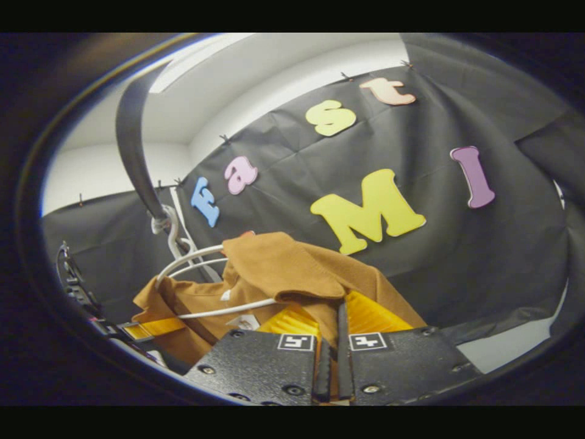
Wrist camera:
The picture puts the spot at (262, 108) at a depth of 0.73 metres.
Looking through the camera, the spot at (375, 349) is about 0.05 metres away.
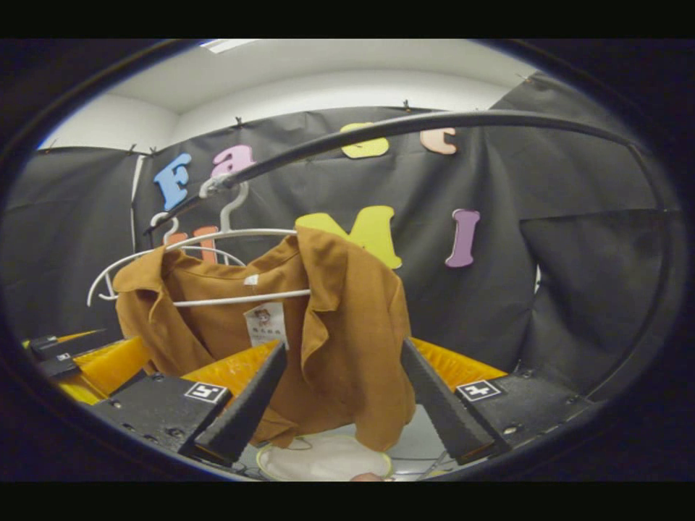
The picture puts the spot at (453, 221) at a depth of 0.77 metres.
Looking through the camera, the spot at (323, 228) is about 0.77 metres away.
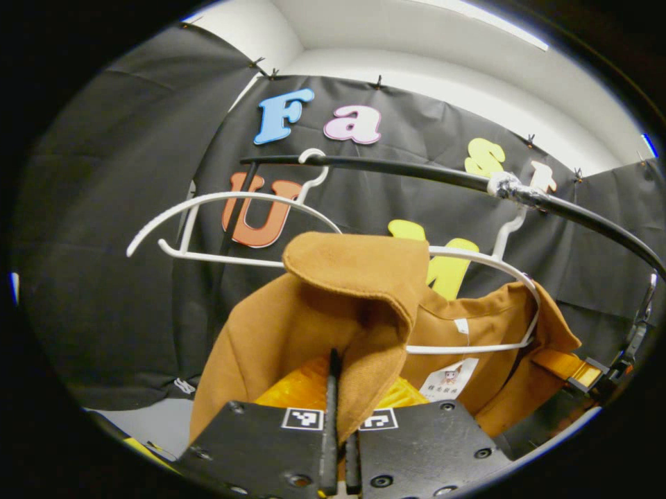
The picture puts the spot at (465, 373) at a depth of 0.14 metres.
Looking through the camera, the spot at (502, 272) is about 0.59 metres away.
